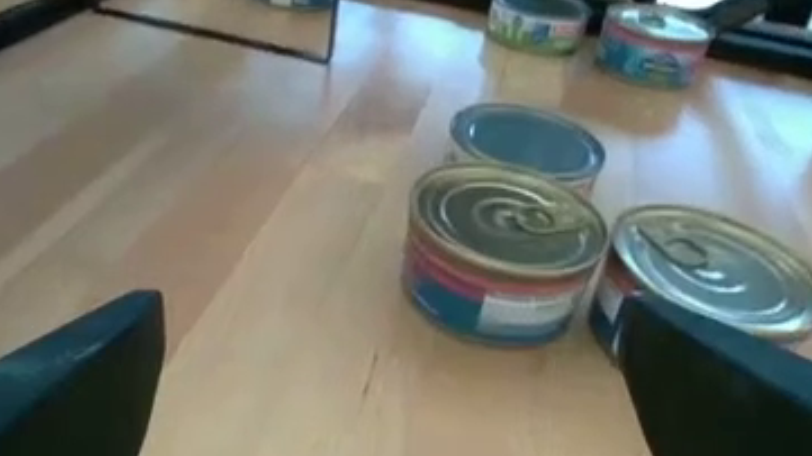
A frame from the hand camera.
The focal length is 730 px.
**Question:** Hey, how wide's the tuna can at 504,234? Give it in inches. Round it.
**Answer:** 3in

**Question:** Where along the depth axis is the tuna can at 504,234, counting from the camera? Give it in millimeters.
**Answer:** 299mm

